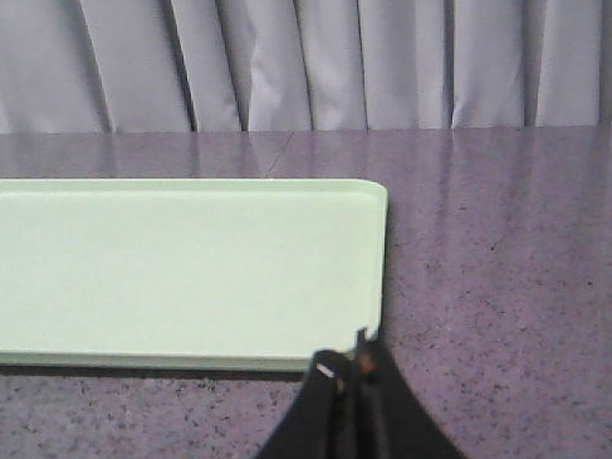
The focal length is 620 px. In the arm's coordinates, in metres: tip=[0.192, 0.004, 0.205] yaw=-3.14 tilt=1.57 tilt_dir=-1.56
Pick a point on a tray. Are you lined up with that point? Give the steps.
Tray: pixel (113, 273)
Spot straight below the gripper: below the image
Gap right in the image ≈ -0.157 m
Gap up in the image ≈ 0.256 m
Image right, in the arm's axes = (cos(yaw), sin(yaw)) = (cos(-3.14), sin(-3.14)) = (-1.000, -0.002)
Image up, in the arm's axes = (-sin(yaw), cos(yaw)) = (0.002, -1.000)
Move = gap right × image right + gap up × image up = -0.157 × (-1.000, -0.002) + 0.256 × (0.002, -1.000) = (0.158, -0.256) m
Target = tip + move = (0.192, 0.004) + (0.158, -0.256) = (0.350, -0.252) m
Length of the move = √(0.158² + (-0.256)²) = 0.301 m
Lined up (within 0.02 m)? 0.301 ≥ 0.02, so no
